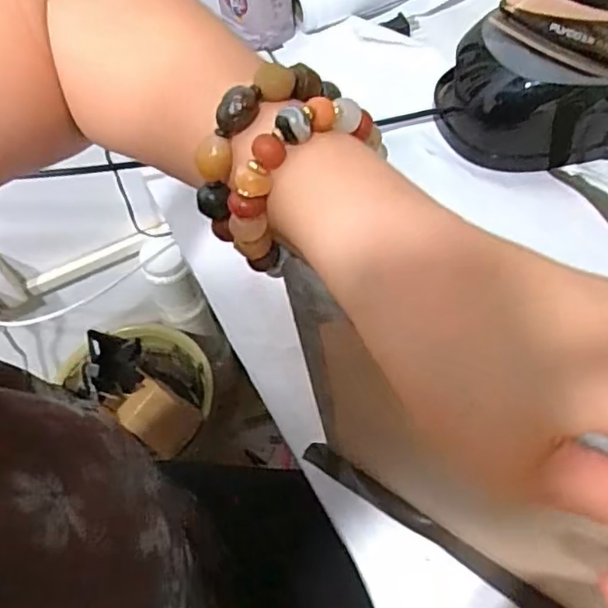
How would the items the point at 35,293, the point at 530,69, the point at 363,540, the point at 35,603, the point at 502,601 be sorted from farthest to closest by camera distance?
the point at 35,293
the point at 530,69
the point at 363,540
the point at 502,601
the point at 35,603

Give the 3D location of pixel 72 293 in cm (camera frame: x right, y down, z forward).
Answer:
(-37.8, -1.8, 100.3)

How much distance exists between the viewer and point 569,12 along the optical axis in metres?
0.493

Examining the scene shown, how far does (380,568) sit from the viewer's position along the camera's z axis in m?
0.428

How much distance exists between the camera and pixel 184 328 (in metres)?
1.068

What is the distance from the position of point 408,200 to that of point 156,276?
80.5 centimetres

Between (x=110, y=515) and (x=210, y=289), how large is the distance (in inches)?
12.14

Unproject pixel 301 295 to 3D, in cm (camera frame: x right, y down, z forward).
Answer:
(-0.1, -0.4, 23.3)

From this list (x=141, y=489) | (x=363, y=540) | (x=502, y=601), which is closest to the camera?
(x=141, y=489)

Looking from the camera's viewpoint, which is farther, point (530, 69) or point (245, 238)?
point (530, 69)

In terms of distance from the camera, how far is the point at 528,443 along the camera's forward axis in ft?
0.541

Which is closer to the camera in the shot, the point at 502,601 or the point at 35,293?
the point at 502,601

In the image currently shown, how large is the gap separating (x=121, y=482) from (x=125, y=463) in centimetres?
1.0

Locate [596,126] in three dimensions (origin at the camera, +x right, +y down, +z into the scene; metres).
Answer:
(0.270, -0.163, 0.545)

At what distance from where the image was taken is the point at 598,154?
1.855 ft

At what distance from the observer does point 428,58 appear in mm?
690

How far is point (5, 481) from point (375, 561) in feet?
0.911

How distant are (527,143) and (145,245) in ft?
2.099

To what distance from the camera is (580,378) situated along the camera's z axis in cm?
15.4

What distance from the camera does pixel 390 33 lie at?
2.221ft

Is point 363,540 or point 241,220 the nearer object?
point 241,220

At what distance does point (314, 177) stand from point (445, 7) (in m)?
0.636

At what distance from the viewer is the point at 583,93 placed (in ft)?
1.727
